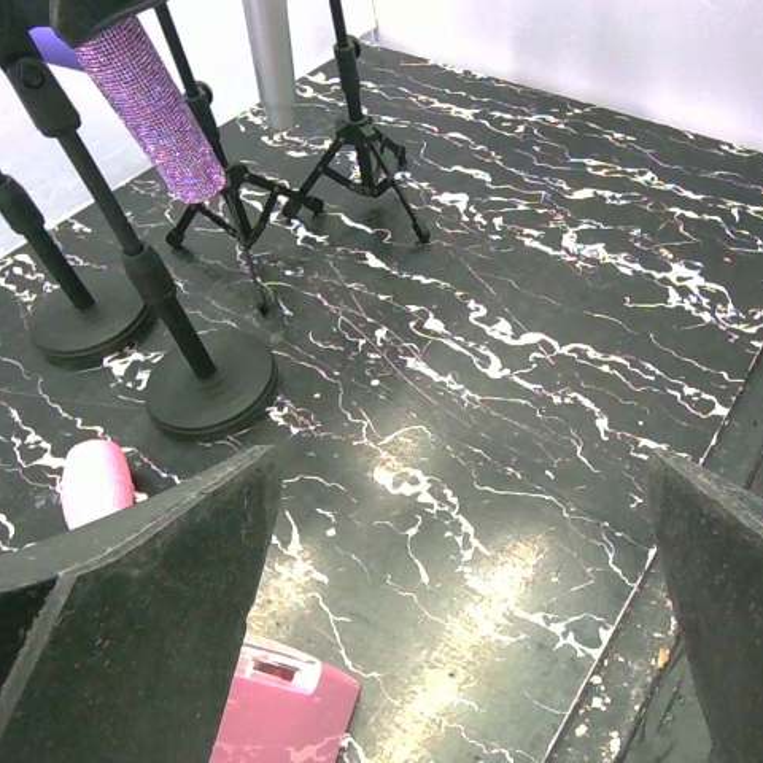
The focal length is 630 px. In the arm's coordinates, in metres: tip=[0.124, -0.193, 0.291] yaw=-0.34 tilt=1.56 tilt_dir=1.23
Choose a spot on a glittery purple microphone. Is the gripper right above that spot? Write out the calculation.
Glittery purple microphone: at (120, 59)
Spot straight below the gripper: (475, 718)
Error right in the image ≈ -0.186 m
Error up in the image ≈ 0.264 m
Image right, in the arm's axes = (cos(yaw), sin(yaw)) = (cos(-0.34), sin(-0.34)) = (0.943, -0.333)
Image up, in the arm's axes = (-sin(yaw), cos(yaw)) = (0.333, 0.943)
Move = error right × image right + error up × image up = -0.186 × (0.943, -0.333) + 0.264 × (0.333, 0.943) = (-0.087, 0.311) m
Target = tip + move = (0.124, -0.193) + (-0.087, 0.311) = (0.037, 0.118) m
Length of the move = √((-0.087)² + 0.311²) = 0.323 m
Lined up (within 0.02 m)? 0.323 ≥ 0.02, so no
